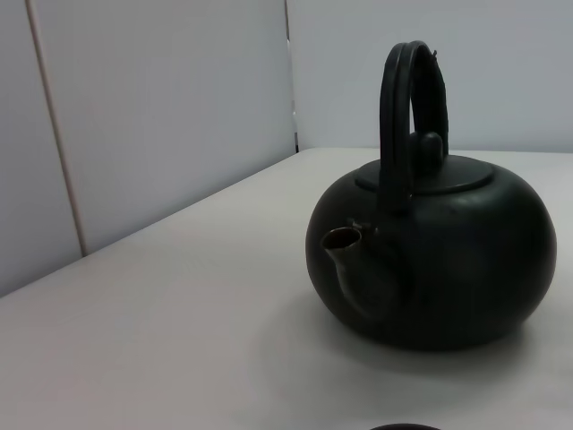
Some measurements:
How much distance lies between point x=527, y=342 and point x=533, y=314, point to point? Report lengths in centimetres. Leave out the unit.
3.1
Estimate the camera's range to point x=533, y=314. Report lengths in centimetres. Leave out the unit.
31.5
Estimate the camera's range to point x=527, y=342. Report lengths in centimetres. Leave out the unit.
28.9
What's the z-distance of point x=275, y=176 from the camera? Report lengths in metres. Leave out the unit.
0.677
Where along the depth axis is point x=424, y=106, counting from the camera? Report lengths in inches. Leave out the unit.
12.4
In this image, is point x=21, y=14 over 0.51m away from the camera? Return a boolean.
false
